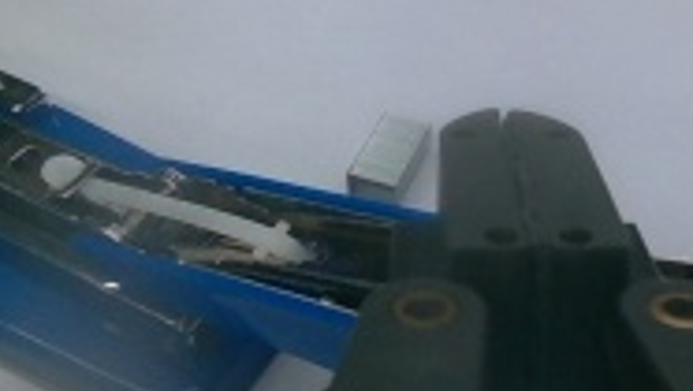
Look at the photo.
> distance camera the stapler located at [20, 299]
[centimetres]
16.6 centimetres
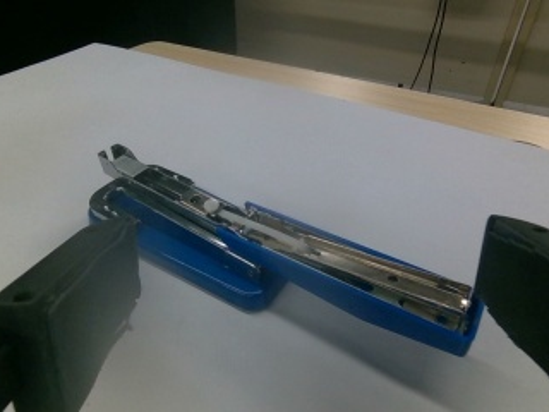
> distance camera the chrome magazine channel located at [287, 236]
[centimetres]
16.9 centimetres
